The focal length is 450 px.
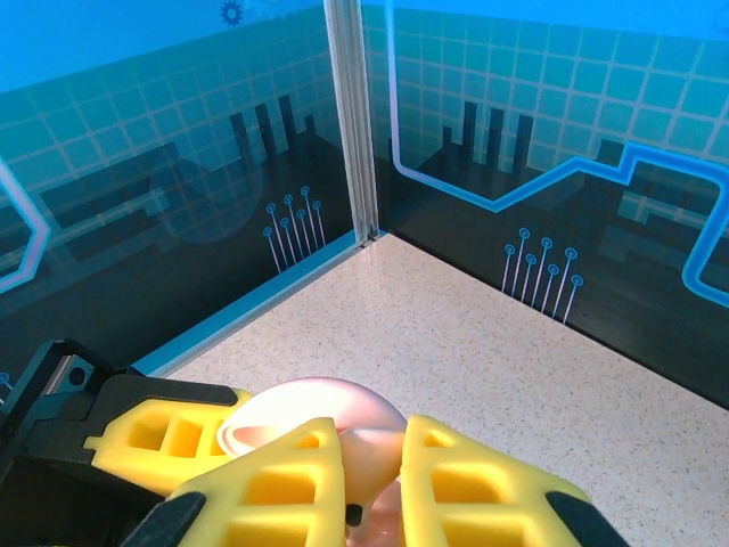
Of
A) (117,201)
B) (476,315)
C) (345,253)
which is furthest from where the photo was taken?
(345,253)

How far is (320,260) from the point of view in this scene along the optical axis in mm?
883

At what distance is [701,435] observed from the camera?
1.754ft

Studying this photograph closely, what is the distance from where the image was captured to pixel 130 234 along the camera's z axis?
625 mm

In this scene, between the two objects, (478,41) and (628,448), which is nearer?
(628,448)

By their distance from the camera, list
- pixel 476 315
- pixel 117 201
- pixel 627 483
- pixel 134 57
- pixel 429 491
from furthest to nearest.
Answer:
pixel 476 315 > pixel 117 201 > pixel 134 57 > pixel 627 483 > pixel 429 491

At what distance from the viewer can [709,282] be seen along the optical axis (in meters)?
0.503

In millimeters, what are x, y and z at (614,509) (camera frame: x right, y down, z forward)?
(271, 253, 481)

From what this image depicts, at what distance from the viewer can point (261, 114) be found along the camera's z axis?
68.3 cm

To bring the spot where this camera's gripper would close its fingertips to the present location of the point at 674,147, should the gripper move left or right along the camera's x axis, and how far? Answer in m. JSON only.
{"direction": "right", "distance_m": 0.324}

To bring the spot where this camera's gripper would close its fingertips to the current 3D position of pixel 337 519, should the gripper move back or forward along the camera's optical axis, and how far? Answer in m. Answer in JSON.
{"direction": "back", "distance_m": 0.035}

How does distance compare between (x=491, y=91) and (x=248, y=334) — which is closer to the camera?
(x=491, y=91)

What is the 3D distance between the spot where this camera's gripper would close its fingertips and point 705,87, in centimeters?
50.9

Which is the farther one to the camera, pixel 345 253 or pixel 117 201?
pixel 345 253

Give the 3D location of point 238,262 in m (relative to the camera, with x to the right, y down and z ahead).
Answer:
(-0.222, -0.027, 0.776)

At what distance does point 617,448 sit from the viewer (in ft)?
1.744

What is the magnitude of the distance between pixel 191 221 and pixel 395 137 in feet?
1.194

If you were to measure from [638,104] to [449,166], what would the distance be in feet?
0.938

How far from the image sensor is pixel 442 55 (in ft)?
2.026

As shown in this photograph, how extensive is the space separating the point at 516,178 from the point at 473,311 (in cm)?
22.0

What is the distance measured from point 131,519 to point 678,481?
57.8 cm

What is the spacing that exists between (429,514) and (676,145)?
541mm

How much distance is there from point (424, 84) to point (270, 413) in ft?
2.164

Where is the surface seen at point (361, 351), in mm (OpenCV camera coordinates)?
(-7, 112, 680)

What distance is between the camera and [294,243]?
84.5 cm

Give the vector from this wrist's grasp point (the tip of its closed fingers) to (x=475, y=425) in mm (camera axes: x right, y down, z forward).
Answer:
(139, 155, 479)

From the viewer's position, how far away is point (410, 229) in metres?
0.860
